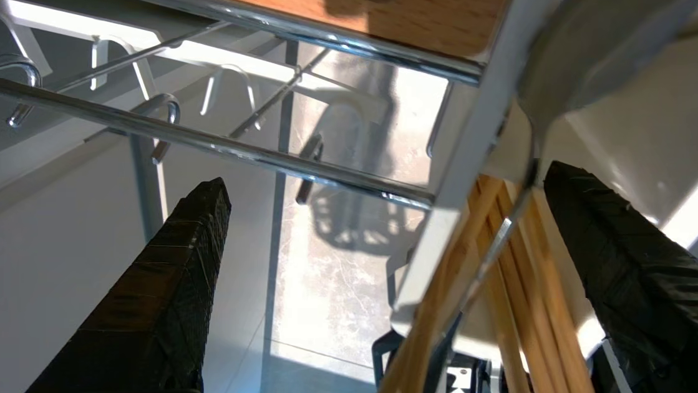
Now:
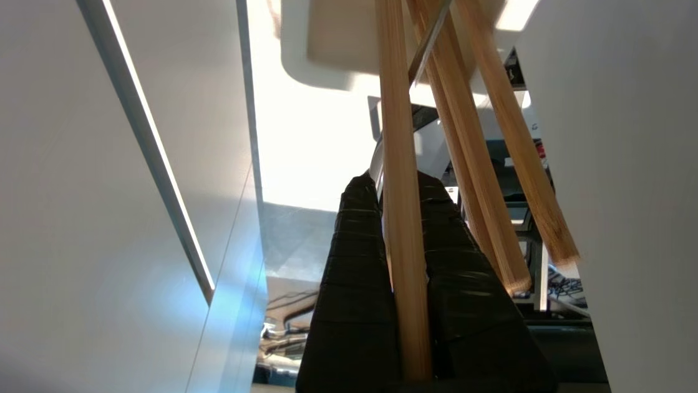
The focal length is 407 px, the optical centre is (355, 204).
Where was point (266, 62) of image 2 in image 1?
[295, 222]
